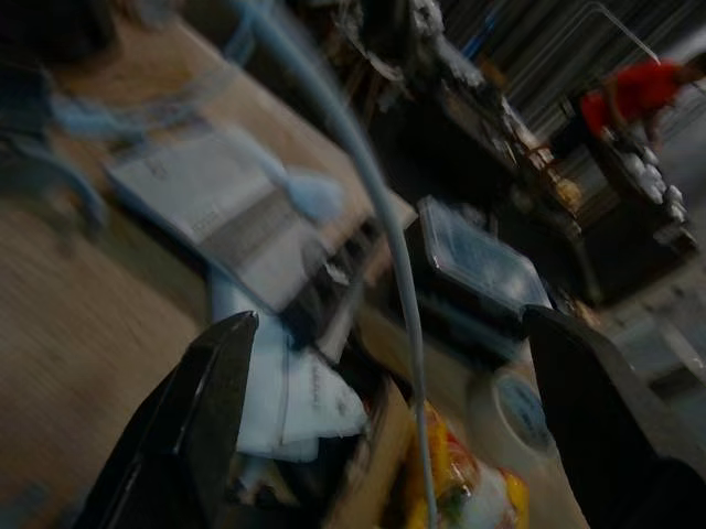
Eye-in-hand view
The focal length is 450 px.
Give me the range from the camera to the surface at [139, 150].
Maybe 0.361 m.

Could you estimate how far the surface at [312, 291] is from the camera?
0.341 m from the camera.

Compare the surface at [122, 382] with the surface at [198, 397]: which one is closer to the camera?
The surface at [198, 397] is closer to the camera.

depth from camera for the surface at [481, 278]
About 0.397 m from the camera.

How far into the scene is the surface at [65, 301], counting from the camera?
Maybe 0.244 m.

Camera distance of the surface at [267, 266]?
0.337 m.

